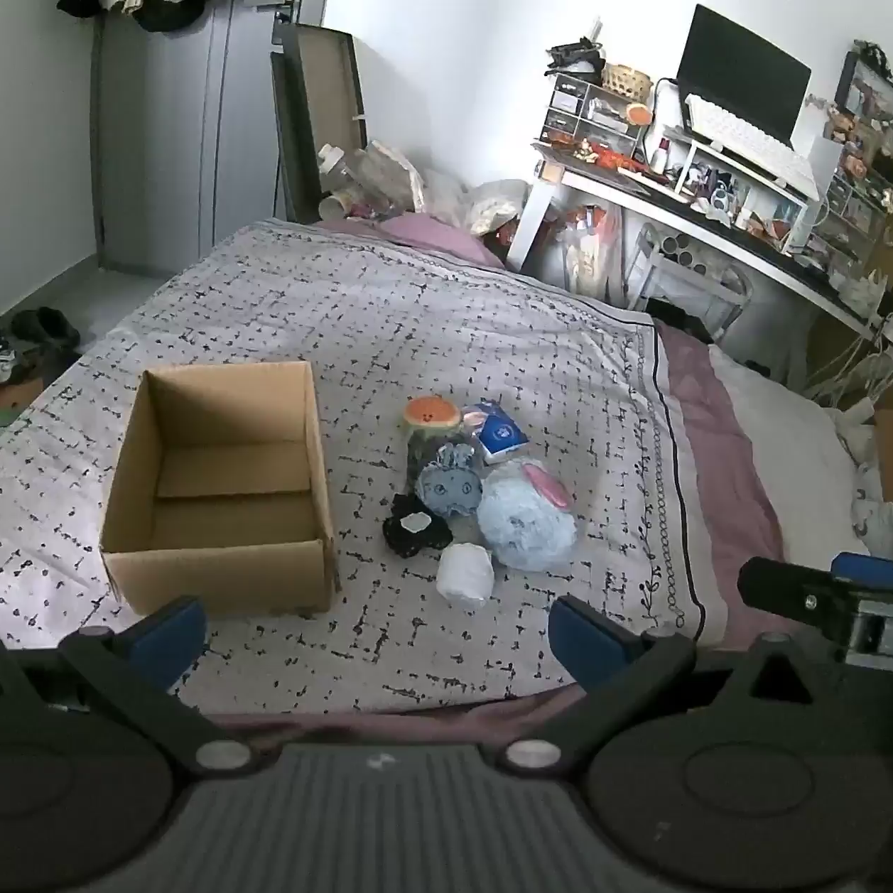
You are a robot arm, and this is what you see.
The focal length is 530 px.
Judging from the image, how far is the orange-topped plush seen at column 430, row 412 from the white soft roll seen at column 465, row 578, in inches? Digits only.
=> 7.7
What's the white soft roll seen at column 465, row 578's width, in inches? Digits only.
=> 1.8
Compare the white soft roll seen at column 465, row 578 with the orange-topped plush: which one is closer to the camera?
=> white soft roll
